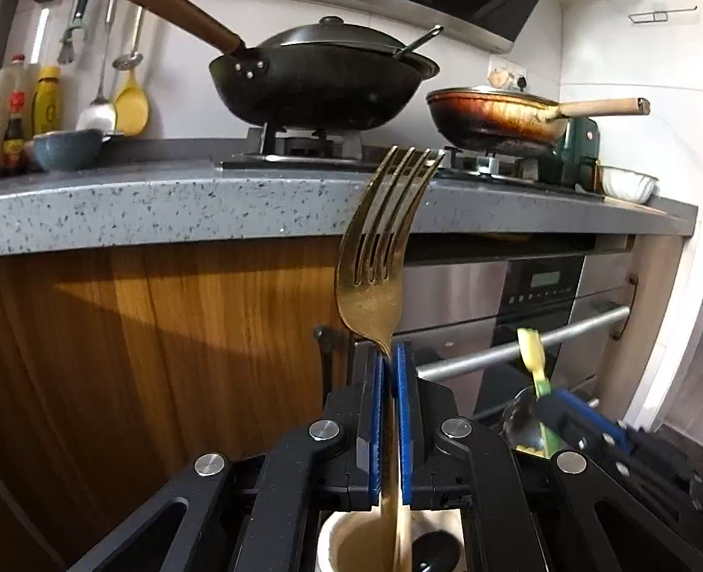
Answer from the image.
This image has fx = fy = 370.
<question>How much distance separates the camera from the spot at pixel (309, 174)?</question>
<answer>Approx. 29.2 cm</answer>
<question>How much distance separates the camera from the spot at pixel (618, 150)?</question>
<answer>Approx. 90.9 cm</answer>
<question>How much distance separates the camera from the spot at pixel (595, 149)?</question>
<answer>Approx. 93.3 cm</answer>
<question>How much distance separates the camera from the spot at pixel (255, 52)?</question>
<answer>Approx. 39.3 cm</answer>
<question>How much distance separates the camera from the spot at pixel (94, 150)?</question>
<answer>Approx. 44.1 cm</answer>
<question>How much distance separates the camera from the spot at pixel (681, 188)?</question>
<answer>Approx. 72.4 cm</answer>
